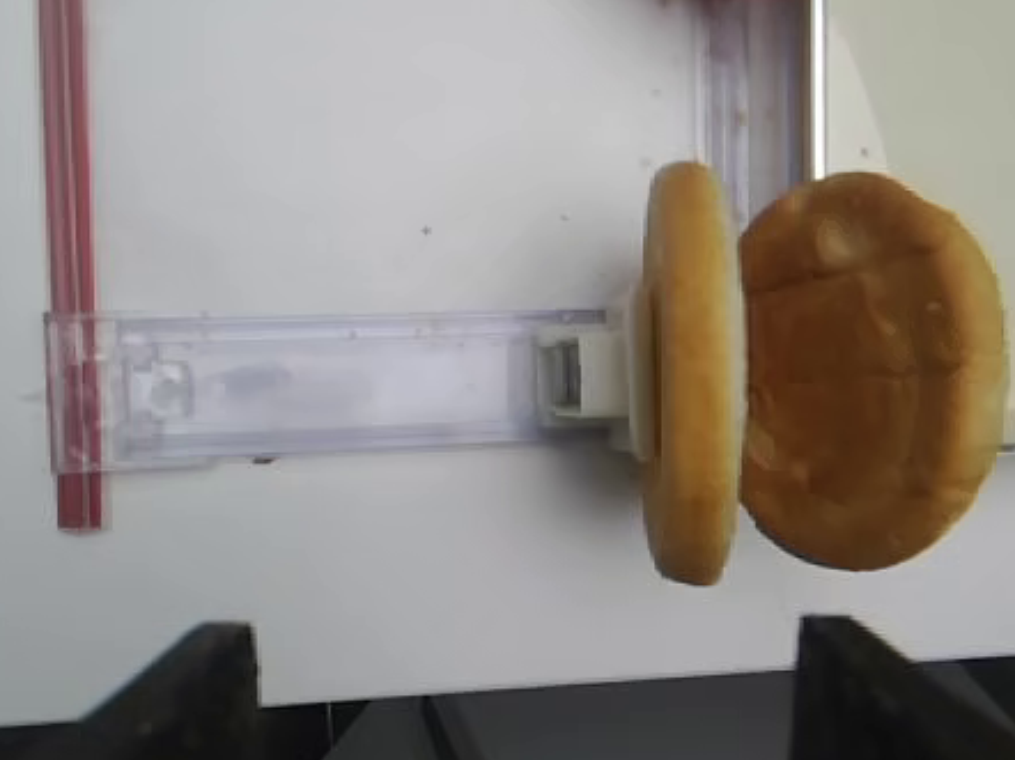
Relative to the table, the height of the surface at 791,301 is 0.051 m.
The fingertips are 0.177 m off the table.
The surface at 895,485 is 0.081 m above the table.
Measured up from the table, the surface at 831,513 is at 0.063 m.
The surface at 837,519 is 0.065 m above the table.
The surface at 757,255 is 0.040 m above the table.
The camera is 0.294 m above the table.
